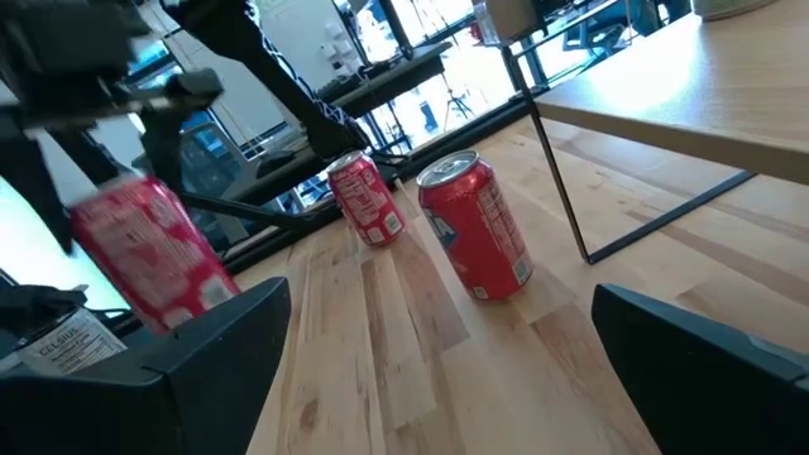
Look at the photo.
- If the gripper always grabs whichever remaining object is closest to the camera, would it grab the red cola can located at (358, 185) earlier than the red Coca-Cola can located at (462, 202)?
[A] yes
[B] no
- B
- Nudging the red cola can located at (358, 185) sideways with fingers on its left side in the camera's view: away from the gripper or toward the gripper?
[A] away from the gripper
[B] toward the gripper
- B
